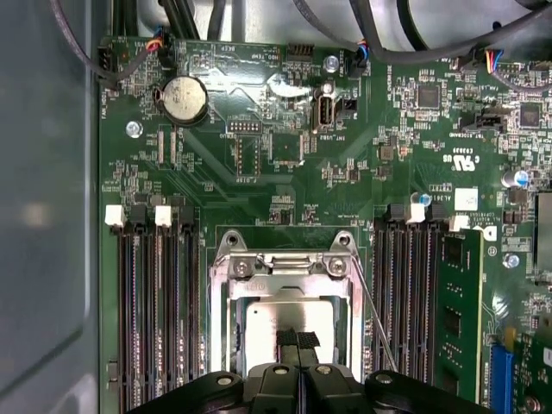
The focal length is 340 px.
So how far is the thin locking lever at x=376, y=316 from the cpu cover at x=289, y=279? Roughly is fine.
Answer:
5 centimetres
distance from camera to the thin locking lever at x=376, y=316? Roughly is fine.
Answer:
17 centimetres
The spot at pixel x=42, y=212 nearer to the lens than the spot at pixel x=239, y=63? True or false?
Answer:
true
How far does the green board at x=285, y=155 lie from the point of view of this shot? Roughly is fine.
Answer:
17 centimetres
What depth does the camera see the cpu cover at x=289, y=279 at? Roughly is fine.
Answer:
16 centimetres
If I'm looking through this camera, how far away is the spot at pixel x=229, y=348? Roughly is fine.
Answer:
17 centimetres
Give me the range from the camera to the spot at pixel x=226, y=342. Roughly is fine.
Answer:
17 centimetres
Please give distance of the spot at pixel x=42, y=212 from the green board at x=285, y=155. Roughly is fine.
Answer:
10 centimetres
